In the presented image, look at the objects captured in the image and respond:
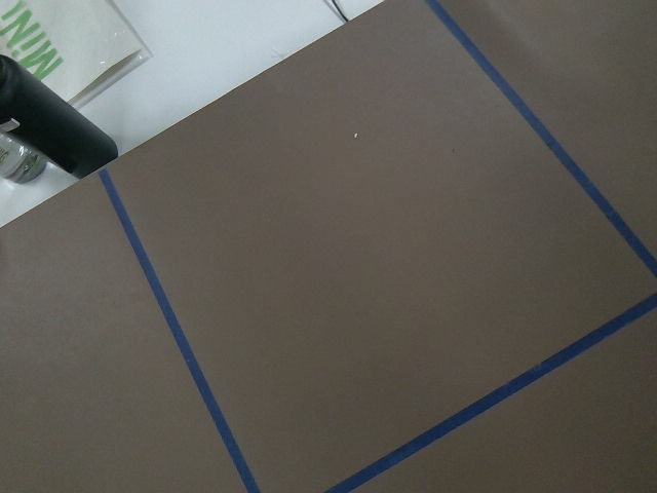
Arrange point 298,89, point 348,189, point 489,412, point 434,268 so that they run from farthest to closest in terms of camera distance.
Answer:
point 298,89 → point 348,189 → point 434,268 → point 489,412

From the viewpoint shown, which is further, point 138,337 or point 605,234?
point 138,337

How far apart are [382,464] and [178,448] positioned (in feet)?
0.604

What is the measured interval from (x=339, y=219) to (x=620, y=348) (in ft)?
0.884

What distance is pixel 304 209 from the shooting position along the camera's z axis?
473 millimetres

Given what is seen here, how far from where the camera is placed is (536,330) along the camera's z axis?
0.414 metres

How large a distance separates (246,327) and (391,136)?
0.774 feet

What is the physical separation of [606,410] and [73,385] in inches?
18.91

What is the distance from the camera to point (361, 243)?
1.497 ft

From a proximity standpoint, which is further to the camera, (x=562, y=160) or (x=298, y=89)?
(x=298, y=89)

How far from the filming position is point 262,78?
51.7 cm

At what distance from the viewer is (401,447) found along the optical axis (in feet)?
1.327

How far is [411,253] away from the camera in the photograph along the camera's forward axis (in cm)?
44.7

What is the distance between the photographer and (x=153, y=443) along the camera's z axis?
0.437 metres

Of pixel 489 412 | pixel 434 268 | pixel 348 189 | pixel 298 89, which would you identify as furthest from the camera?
pixel 298 89

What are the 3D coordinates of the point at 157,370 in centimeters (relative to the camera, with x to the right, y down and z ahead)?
(-16.3, 11.5, 45.3)

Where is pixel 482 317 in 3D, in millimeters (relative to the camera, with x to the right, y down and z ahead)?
(136, 61, 423)

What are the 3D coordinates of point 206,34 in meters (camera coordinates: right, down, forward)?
(-0.169, -0.298, 0.661)

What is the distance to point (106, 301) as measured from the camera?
478mm

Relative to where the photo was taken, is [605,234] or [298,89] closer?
[605,234]

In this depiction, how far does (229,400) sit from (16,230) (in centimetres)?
30.1

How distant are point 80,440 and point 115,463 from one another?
0.042 meters

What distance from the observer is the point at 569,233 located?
432 mm
